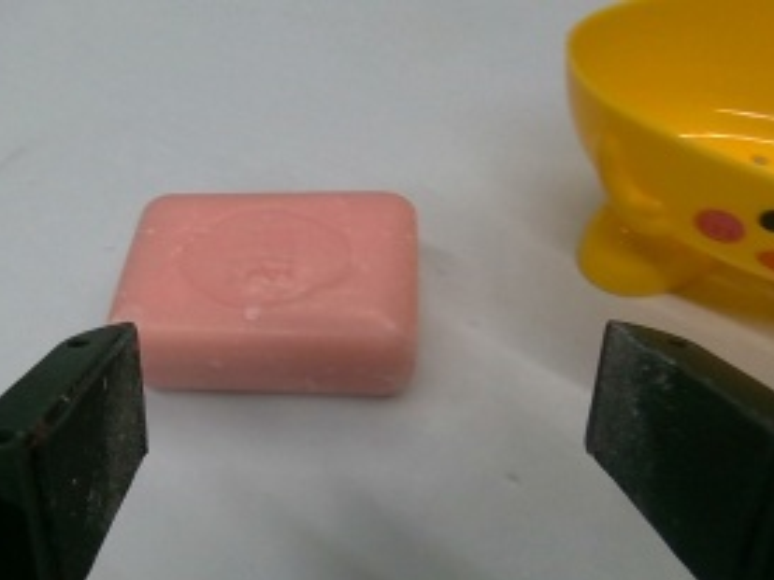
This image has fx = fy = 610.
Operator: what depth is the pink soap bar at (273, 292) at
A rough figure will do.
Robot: The pink soap bar at (273, 292) sits about 15cm away.
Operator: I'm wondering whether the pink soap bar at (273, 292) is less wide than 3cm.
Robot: No
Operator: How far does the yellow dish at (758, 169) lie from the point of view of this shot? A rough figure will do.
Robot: The depth is 11cm.
